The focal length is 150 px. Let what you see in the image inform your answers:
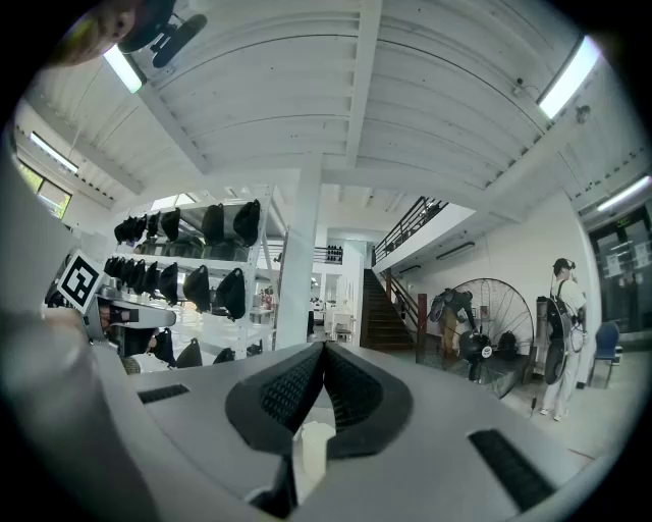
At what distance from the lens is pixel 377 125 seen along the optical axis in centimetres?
114.3

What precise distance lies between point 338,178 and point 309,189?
0.442 metres

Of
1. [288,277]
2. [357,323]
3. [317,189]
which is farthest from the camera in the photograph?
[357,323]

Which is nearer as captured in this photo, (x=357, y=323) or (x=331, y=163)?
(x=331, y=163)

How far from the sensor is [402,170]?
4.989 feet

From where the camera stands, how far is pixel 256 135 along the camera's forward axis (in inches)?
50.21

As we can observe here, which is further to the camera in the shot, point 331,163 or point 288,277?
point 331,163

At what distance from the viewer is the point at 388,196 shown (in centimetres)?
666.4

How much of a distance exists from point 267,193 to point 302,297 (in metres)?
0.784

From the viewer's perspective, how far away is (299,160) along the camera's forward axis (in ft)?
5.016

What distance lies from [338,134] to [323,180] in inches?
21.04

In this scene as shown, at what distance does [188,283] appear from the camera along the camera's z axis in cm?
71.3

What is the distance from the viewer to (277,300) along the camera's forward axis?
46.31 inches

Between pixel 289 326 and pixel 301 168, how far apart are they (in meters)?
1.554

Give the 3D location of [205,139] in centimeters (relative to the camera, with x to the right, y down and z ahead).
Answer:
(-139.5, -142.2, 119.8)

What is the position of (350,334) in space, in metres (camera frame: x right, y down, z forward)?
(0.545, 1.594, 3.143)

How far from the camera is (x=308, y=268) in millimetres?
1221

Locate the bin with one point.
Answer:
(311, 454)
